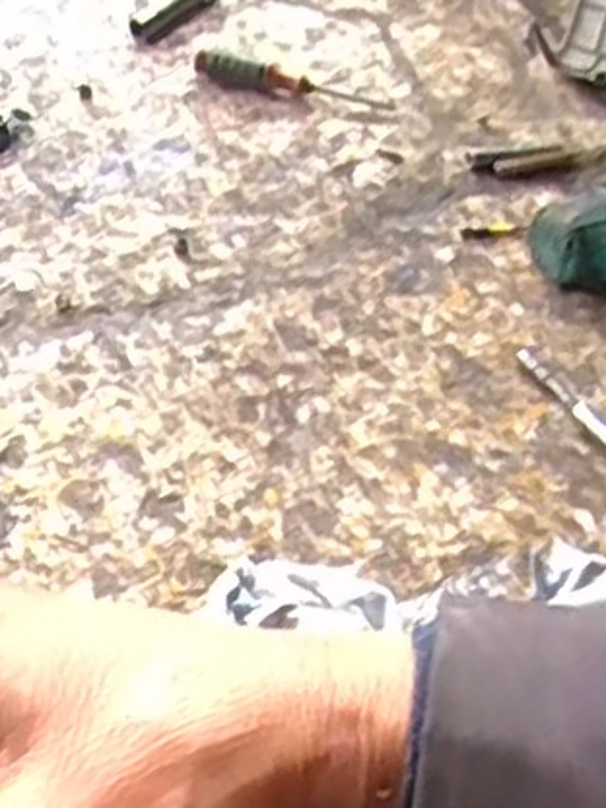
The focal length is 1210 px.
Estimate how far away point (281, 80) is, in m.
0.955
